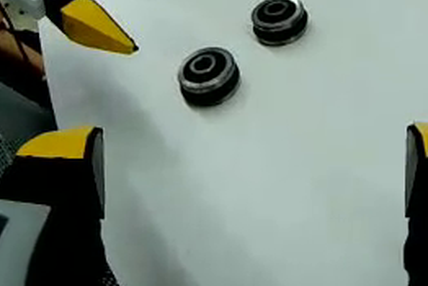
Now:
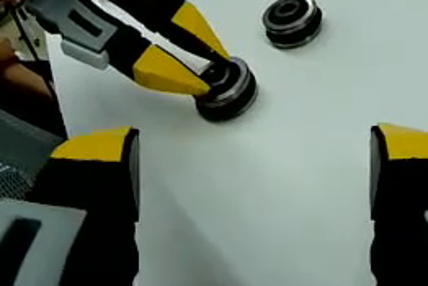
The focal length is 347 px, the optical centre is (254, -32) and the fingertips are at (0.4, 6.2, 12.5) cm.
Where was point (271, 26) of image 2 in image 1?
[259, 23]
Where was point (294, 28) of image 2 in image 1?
[281, 27]
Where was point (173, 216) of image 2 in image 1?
[154, 195]
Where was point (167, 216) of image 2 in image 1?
[148, 194]
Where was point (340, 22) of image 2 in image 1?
[325, 25]
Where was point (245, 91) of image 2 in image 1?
[228, 81]
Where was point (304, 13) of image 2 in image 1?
[291, 15]
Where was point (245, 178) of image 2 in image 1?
[222, 164]
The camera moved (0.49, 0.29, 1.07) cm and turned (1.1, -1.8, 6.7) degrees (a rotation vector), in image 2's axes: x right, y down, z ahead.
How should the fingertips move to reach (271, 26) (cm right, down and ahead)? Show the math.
Match in image 1: (259, 23)
Lens distortion: small
Corrected for the turn = (259, 23) rotated by (-1.1, 1.8, -6.7) degrees = (277, 28)
Parallax in x = 277 − 271 = 6 px, too small to triangulate
Depth ≈ 24.5 cm
Right of the camera = (x − centre x) × depth ÷ focal length = (271 − 254) × 24.5 ÷ 347 = 1.2 cm
Down from the camera = (y − centre y) × depth ÷ focal length = (26 − (-32)) × 24.5 ÷ 347 = 4.1 cm
Offset = (right, down, depth) − fingertips = (1.2, 4.1, 24.5) − (0.4, 6.2, 12.5) = (0.8, -2.1, 12.0) cm
Between the fingers? no
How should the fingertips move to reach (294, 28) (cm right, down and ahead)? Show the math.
Match in image 1: (281, 27)
Lens distortion: small
Corrected for the turn = (281, 27) rotated by (-1.1, 1.8, -6.7) degrees = (299, 30)
Parallax in x = 299 − 294 = 5 px, too small to triangulate
Depth ≈ 23.6 cm
Right of the camera = (x − centre x) × depth ÷ focal length = (294 − 254) × 23.6 ÷ 347 = 2.7 cm
Down from the camera = (y − centre y) × depth ÷ focal length = (28 − (-32)) × 23.6 ÷ 347 = 4.1 cm
Offset = (right, down, depth) − fingertips = (2.7, 4.1, 23.6) − (0.4, 6.2, 12.5) = (2.3, -2.1, 11.1) cm
Between the fingers? no
